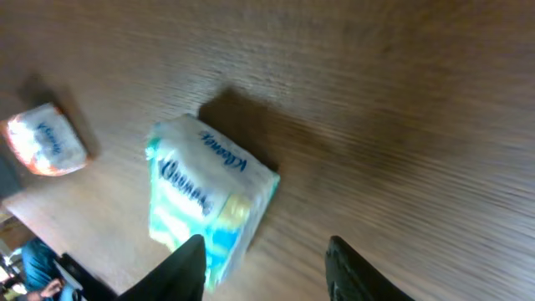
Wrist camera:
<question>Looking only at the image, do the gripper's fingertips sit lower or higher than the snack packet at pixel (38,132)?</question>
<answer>lower</answer>
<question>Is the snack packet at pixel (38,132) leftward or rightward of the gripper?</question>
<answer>left</answer>
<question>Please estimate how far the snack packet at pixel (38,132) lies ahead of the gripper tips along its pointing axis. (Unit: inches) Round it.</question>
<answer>4 inches</answer>
